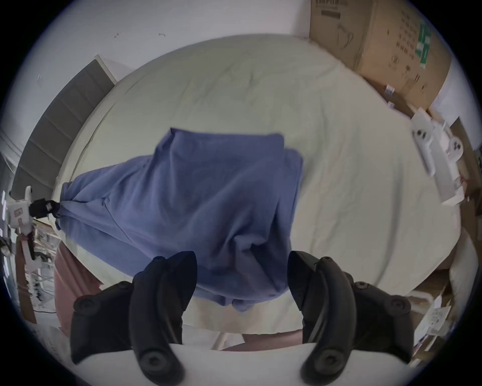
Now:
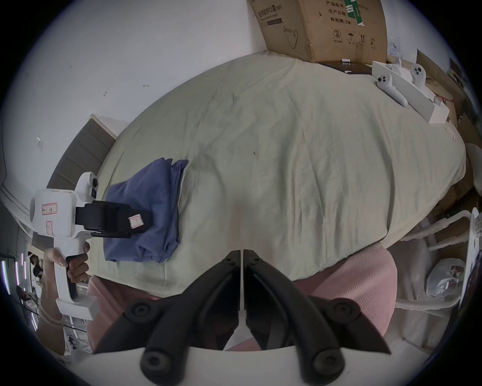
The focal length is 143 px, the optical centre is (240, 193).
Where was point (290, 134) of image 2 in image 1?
[307, 165]
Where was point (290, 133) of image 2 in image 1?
[308, 164]
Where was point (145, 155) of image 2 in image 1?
[129, 119]
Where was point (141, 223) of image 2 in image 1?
moved
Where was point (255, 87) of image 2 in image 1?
[282, 75]
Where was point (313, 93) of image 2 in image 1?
[349, 116]
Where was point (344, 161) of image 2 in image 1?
[351, 230]
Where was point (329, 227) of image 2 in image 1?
hidden
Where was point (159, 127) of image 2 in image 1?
[156, 87]
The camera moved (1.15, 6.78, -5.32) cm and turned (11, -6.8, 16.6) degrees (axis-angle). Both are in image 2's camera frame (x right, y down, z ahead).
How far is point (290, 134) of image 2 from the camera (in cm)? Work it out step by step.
Same point in image 1: (307, 165)
Lens distortion: too large to triangulate
Depth ≈ 21.0 cm
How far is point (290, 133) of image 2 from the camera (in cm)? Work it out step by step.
Same point in image 1: (308, 164)
Lens distortion: too large to triangulate
Depth ≈ 21.1 cm
